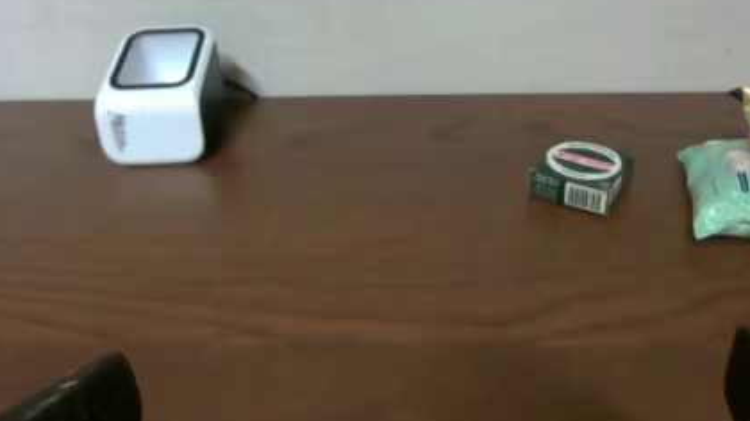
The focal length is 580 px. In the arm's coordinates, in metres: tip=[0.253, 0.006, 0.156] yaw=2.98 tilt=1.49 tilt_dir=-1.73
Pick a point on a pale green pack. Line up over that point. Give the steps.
Pale green pack: pixel (747, 191)
Where the gripper would land: below the picture
Gap right in the picture ~ 0.217 m
Gap up in the picture ~ 0.270 m
Picture right, in the arm's axes = (cos(yaw), sin(yaw)) = (cos(2.98), sin(2.98)) = (-0.987, 0.161)
Picture up, in the arm's axes = (-sin(yaw), cos(yaw)) = (-0.161, -0.987)
Move = gap right * picture right + gap up * picture up = 0.217 * (-0.987, 0.161) + 0.270 * (-0.161, -0.987) = (-0.258, -0.232) m
New position = tip + move = (0.253, 0.006) + (-0.258, -0.232) = (-0.005, -0.226) m
Length of the move = sqrt((-0.258)**2 + (-0.232)**2) = 0.347 m
Lined up to begin with (within 0.02 m)? 0.347 >= 0.02, so no
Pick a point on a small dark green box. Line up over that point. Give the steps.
Small dark green box: pixel (581, 175)
Where the gripper would land: below the picture
Gap right in the picture ~ 0.117 m
Gap up in the picture ~ 0.311 m
Picture right, in the arm's axes = (cos(yaw), sin(yaw)) = (cos(2.98), sin(2.98)) = (-0.987, 0.161)
Picture up, in the arm's axes = (-sin(yaw), cos(yaw)) = (-0.161, -0.987)
Move = gap right * picture right + gap up * picture up = 0.117 * (-0.987, 0.161) + 0.311 * (-0.161, -0.987) = (-0.166, -0.288) m
New position = tip + move = (0.253, 0.006) + (-0.166, -0.288) = (0.087, -0.282) m
Length of the move = sqrt((-0.166)**2 + (-0.288)**2) = 0.332 m
Lined up to begin with (within 0.02 m)? 0.332 >= 0.02, so no
